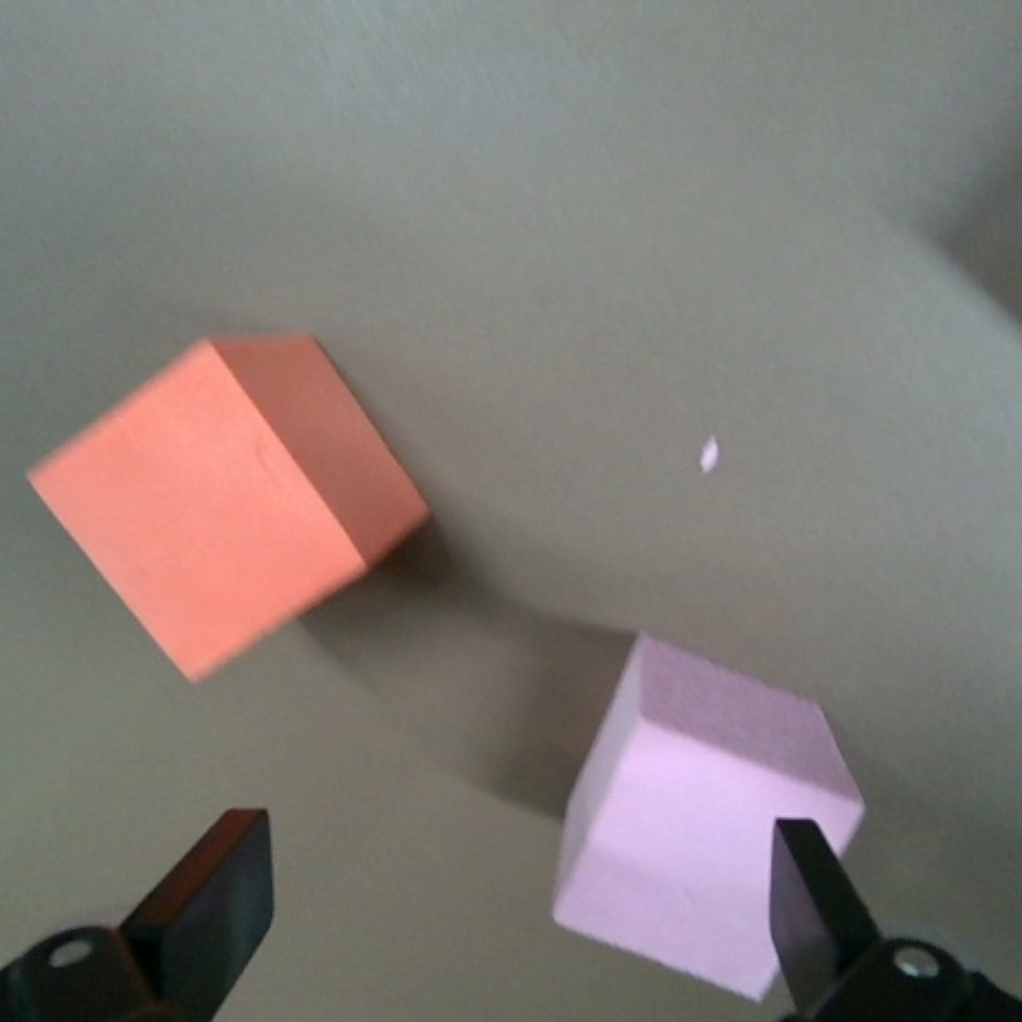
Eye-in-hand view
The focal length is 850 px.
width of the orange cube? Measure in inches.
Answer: 3.1 inches
